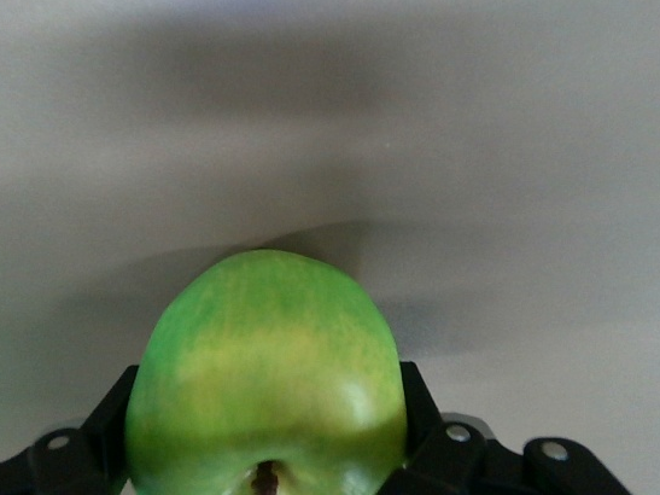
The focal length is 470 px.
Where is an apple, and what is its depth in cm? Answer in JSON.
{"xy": [267, 391], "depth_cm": 10.6}
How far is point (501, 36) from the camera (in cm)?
12.5
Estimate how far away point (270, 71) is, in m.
0.129
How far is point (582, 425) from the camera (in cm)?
20.7
